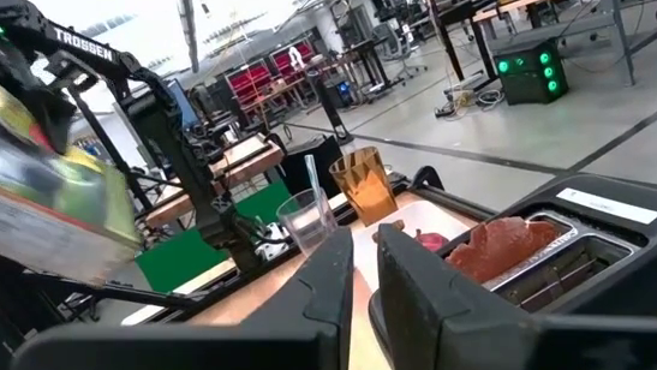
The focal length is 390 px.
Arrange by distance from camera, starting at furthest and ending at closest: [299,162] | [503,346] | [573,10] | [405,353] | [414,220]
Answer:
[573,10] → [299,162] → [414,220] → [405,353] → [503,346]

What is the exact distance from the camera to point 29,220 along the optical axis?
0.36 meters

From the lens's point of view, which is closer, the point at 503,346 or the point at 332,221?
the point at 503,346

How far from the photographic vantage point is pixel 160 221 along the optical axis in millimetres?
2147

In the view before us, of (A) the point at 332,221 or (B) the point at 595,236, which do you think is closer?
(B) the point at 595,236

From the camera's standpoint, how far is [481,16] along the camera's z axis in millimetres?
3909

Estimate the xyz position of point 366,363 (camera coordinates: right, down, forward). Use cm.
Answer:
(4.5, 21.2, 46.7)

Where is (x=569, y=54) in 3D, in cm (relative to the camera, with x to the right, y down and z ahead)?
(232.0, -125.4, 375.3)

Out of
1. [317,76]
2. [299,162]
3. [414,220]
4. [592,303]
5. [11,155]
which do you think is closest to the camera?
[592,303]

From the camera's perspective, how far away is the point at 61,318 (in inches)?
28.97

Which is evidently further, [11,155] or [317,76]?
[317,76]

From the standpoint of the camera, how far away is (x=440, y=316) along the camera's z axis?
65mm

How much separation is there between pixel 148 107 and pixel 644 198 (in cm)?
68.6

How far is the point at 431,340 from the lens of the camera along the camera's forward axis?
0.230 ft

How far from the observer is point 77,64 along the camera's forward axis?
1.521 feet

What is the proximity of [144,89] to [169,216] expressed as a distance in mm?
1546

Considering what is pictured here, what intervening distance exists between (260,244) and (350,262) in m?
0.80

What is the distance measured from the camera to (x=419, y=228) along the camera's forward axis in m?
0.58

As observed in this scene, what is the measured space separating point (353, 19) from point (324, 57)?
2.109 ft

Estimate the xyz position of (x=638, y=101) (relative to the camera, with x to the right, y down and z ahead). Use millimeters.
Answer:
(2196, -593, 2773)

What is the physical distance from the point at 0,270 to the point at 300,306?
85.6 cm

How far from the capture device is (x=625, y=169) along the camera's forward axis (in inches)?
85.04

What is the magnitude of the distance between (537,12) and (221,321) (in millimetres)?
4096
